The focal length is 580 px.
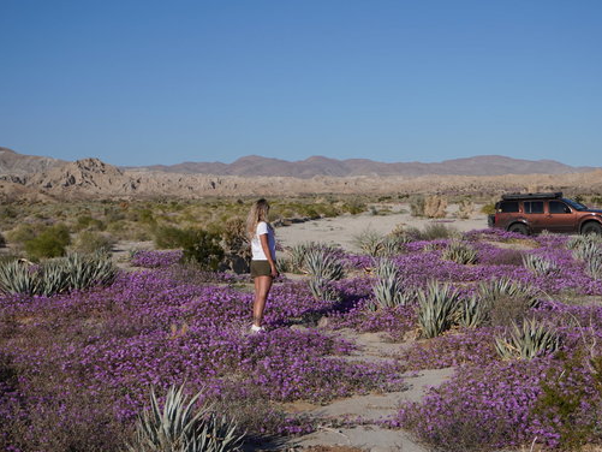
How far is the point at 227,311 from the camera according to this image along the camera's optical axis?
991 centimetres

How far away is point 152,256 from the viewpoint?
18.1 m

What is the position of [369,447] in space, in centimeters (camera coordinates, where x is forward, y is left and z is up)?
(513, -61, -198)

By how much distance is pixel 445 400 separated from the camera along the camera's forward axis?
5.71m

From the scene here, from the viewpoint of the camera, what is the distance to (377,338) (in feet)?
30.9

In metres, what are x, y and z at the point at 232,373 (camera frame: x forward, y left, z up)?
(7.21, 0.85, -1.83)

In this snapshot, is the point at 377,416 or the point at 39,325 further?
the point at 39,325

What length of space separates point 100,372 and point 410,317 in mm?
5220

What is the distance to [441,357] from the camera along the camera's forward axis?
7.74m

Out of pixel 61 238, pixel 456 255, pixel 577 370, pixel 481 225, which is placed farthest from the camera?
pixel 481 225

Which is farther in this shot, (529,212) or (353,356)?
(529,212)

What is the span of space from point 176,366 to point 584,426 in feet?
15.2

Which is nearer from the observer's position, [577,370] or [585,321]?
[577,370]

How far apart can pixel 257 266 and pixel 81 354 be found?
2710 mm

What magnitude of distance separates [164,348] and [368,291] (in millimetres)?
5649

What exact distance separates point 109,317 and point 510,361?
6589 mm

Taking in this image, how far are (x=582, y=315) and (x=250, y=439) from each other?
20.7ft

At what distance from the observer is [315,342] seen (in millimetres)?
8412

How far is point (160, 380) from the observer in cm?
680

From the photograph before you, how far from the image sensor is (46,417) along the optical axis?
512cm

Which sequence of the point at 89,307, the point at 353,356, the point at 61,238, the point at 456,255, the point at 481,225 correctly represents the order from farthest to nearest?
the point at 481,225
the point at 61,238
the point at 456,255
the point at 89,307
the point at 353,356

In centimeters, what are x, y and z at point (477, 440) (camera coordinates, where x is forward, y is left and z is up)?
(495, -153, -186)

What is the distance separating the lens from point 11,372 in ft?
23.4
